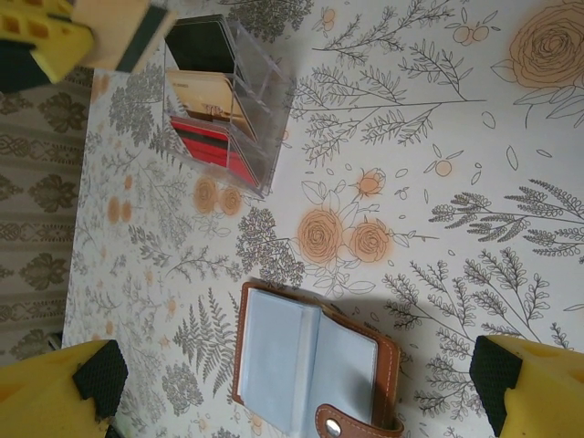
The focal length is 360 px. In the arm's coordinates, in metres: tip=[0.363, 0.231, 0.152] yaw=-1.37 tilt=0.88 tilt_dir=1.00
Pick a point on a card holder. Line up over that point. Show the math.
Card holder: pixel (315, 373)
Where the gripper would land: (460, 304)
Error right in the picture ≈ -0.095 m
Error up in the picture ≈ -0.051 m
Picture right, in the arm's axes = (cos(yaw), sin(yaw)) = (cos(-1.37), sin(-1.37)) = (0.199, -0.980)
Picture up, in the arm's axes = (-sin(yaw), cos(yaw)) = (0.980, 0.199)
Move = error right × picture right + error up × picture up = -0.095 × (0.199, -0.980) + (-0.051) × (0.980, 0.199) = (-0.069, 0.083) m
New position = tip + move = (0.363, 0.231) + (-0.069, 0.083) = (0.294, 0.314) m
Length of the move = √((-0.069)² + 0.083²) = 0.108 m
Lined up before the move (within 0.02 m)? 0.108 ≥ 0.02, so no
